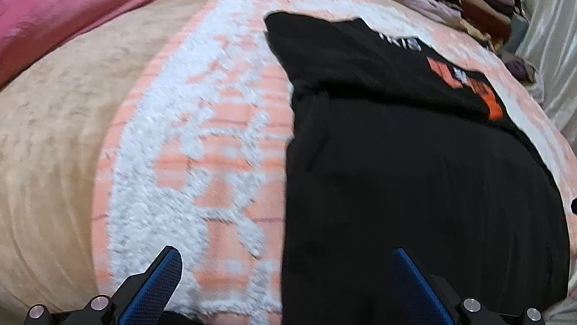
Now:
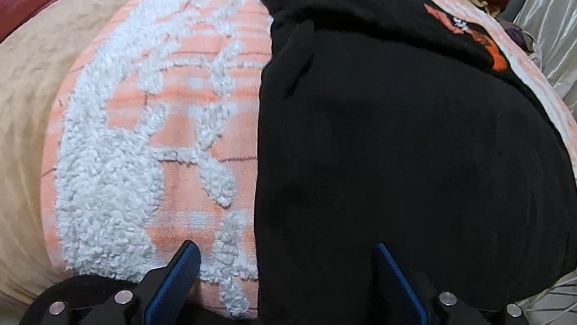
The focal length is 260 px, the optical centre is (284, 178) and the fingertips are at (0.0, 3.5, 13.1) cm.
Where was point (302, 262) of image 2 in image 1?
[315, 300]
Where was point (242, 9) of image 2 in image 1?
[265, 73]
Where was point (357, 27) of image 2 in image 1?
[366, 95]
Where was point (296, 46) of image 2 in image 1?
[315, 122]
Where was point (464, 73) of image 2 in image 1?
[460, 130]
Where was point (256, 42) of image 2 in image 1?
[279, 112]
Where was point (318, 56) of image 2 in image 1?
[333, 128]
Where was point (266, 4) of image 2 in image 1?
[285, 68]
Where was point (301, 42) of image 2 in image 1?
[319, 117]
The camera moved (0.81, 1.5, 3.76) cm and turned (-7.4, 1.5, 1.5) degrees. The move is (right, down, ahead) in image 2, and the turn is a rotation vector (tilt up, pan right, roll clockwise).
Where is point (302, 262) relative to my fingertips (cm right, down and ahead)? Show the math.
Same point in image 1: (315, 300)
Lens distortion: small
With the camera's turn undone = (315, 300) rotated by (7.4, -1.5, -1.5) degrees = (309, 260)
Parallax in x = 309 − 302 = 7 px, too small to triangulate
Estimated depth ≈ 10.5 cm
Right of the camera = (x − centre x) × depth / focal length = (302 − 284) × 10.5 / 260 = 0.7 cm
Down from the camera = (y − centre y) × depth / focal length = (262 − 178) × 10.5 / 260 = 3.4 cm
Offset = (right, down, depth) − fingertips = (0.7, 3.4, 10.5) − (0.0, 3.5, 13.1) = (0.7, -0.1, -2.6) cm
Between the fingers? yes
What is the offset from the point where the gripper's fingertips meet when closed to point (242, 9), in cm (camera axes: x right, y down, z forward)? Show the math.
Same point in image 1: (265, 73)
Lens distortion: too large to triangulate
Estimated depth ≈ 19.5 cm
Right of the camera ≈ -3.8 cm
Down from the camera ≈ -15.2 cm
Offset = (right, down, depth) − fingertips = (-3.8, -15.2, 19.5) − (0.0, 3.5, 13.1) = (-3.8, -18.7, 6.4) cm
Between the fingers? no
